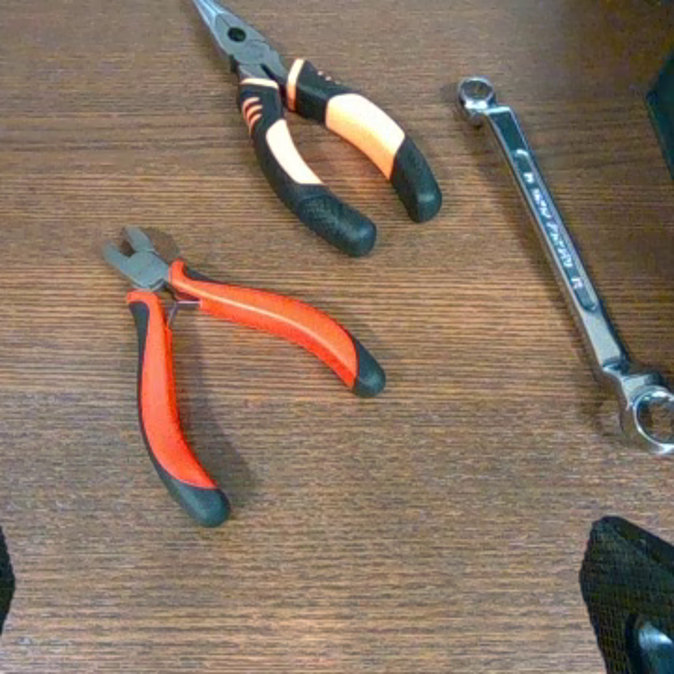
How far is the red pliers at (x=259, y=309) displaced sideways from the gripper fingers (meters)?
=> 0.013 m left
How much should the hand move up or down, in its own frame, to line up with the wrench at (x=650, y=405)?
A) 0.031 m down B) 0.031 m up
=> A)
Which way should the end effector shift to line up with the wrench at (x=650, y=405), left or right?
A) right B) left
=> A)
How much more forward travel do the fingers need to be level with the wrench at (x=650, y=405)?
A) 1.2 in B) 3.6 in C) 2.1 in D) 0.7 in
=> B)
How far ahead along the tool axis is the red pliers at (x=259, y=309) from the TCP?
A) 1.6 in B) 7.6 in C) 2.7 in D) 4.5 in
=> D)
